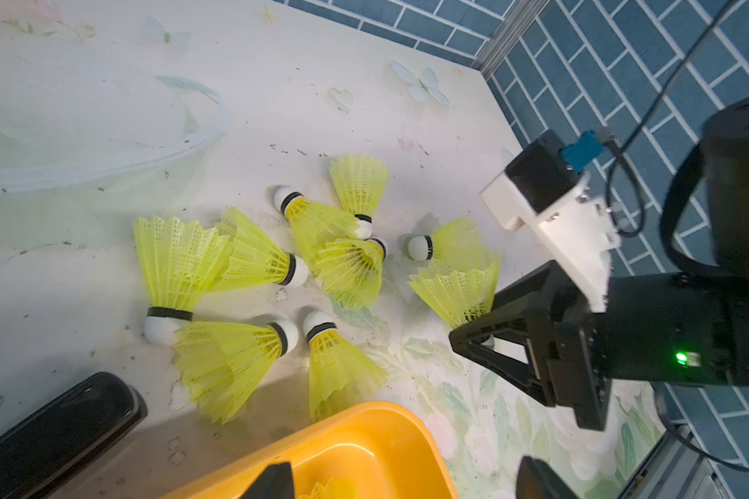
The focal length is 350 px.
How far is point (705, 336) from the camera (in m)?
0.160
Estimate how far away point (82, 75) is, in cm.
29.9
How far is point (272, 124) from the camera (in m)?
0.384
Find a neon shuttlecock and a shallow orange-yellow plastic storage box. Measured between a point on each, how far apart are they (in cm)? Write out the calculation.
Neon shuttlecock: pixel (228, 354), depth ~ 21.6 cm
Shallow orange-yellow plastic storage box: pixel (371, 446), depth ~ 28.3 cm
Gap across the image ~ 11.7 cm
Depth gap = 28.3 - 21.6 = 6.7 cm
Straight-line distance = sqrt(gap across the image**2 + depth gap**2) = sqrt(11.7**2 + 6.7**2) = 13.5 cm
